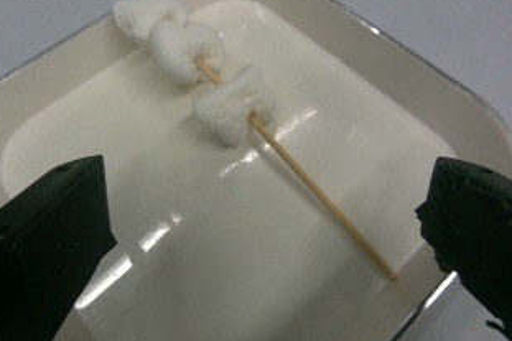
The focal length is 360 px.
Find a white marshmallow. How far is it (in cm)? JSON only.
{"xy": [242, 96], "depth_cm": 13.1}
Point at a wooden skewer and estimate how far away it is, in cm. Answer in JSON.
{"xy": [201, 65], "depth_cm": 14.1}
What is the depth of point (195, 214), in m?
0.127
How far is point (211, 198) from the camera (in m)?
0.129
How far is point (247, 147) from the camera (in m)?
0.137
